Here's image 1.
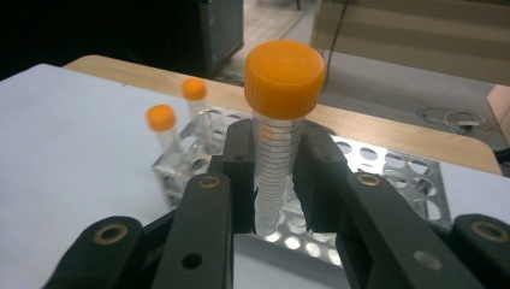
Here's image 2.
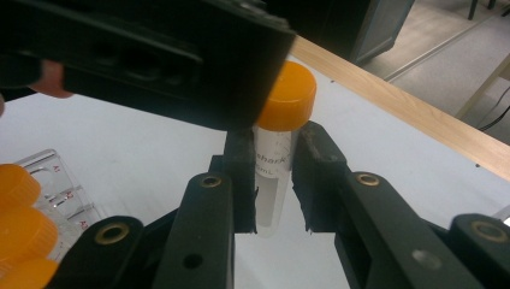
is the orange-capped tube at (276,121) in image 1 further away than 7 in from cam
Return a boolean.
False
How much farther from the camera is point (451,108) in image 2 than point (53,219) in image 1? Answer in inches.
49.6
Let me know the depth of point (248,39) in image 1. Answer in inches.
93.9
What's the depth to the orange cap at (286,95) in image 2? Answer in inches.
2.8
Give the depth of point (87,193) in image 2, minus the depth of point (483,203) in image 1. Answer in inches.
-2.7
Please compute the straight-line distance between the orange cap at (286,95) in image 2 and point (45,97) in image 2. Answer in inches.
13.9
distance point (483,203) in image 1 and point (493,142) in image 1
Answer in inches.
61.3
